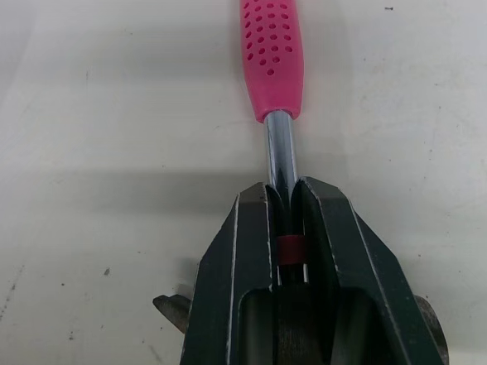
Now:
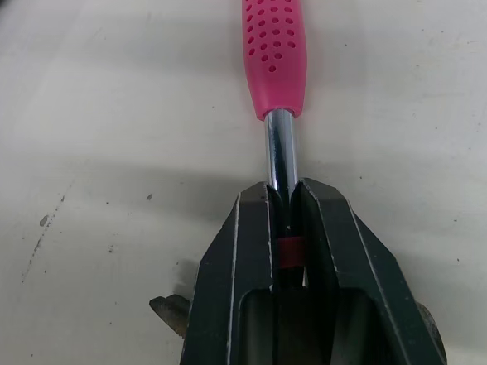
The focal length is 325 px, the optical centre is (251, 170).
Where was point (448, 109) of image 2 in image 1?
[399, 139]
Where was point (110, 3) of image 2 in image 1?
[47, 65]
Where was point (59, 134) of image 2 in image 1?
[4, 214]
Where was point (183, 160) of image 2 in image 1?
[138, 226]
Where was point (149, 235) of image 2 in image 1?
[111, 313]
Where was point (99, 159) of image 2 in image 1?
[50, 236]
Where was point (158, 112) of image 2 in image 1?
[108, 177]
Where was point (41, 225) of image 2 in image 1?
out of view
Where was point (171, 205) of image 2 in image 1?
[130, 277]
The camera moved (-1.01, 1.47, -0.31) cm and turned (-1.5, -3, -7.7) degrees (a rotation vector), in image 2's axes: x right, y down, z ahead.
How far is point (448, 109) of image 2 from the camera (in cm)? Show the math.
Same point in image 1: (399, 139)
Lens distortion: small
Without the rotation = (399, 139) rotated by (1.5, 3, 7.7) degrees = (424, 151)
Parallax in y = 151 - 109 = 42 px
Pixels from centre = 151 - 170 = -19 px
Depth = (focal length * move down - pixels from centre * move ahead) / parallax = (325 * 1.47 - (-19) * (-0.31)) / 42 = (477.75 - 5.89) / 42 = 471.86 / 42 = 11.2 cm
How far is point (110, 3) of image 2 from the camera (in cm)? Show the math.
Same point in image 1: (47, 65)
Lens distortion: small
Without the rotation = (47, 65) rotated by (1.5, 3, 7.7) degrees = (84, 34)
Parallax in y = 34 - 3 = 31 px
Pixels from centre = 34 - 170 = -136 px
Depth = (focal length * move down - pixels from centre * move ahead) / parallax = (325 * 1.47 - (-136) * (-0.31)) / 31 = (477.75 - 42.16) / 31 = 435.59 / 31 = 14.1 cm
